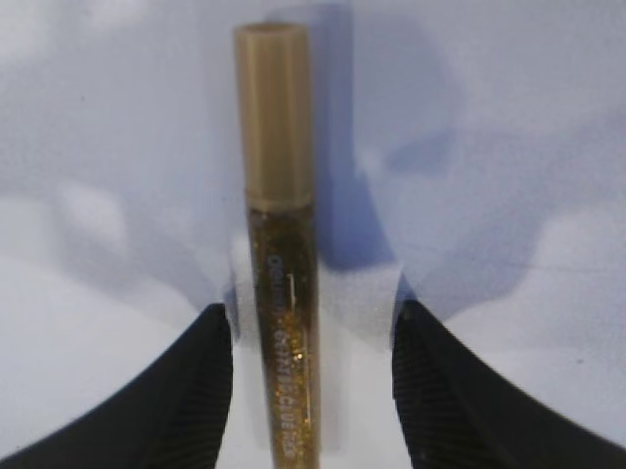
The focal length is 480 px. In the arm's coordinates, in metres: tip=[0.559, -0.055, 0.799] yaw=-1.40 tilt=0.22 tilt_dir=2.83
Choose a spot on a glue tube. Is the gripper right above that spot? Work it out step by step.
Glue tube: at (280, 245)
Going straight down, the gripper lands at: (310, 316)
Offset right in the image: about -0.006 m
Offset up in the image: about 0.030 m
Image right, in the arm's axes = (cos(yaw), sin(yaw)) = (cos(-1.40), sin(-1.40)) = (0.170, -0.985)
Image up, in the arm's axes = (-sin(yaw), cos(yaw)) = (0.985, 0.170)
Move = offset right * image right + offset up * image up = -0.006 * (0.170, -0.985) + 0.030 * (0.985, 0.170) = (0.029, 0.011) m
Goal = tip + move = (0.559, -0.055) + (0.029, 0.011) = (0.588, -0.044) m
Length of the move = sqrt(0.029^2 + 0.011^2) = 0.031 m
Lined up (within 0.02 m)? 0.031 >= 0.02, so no
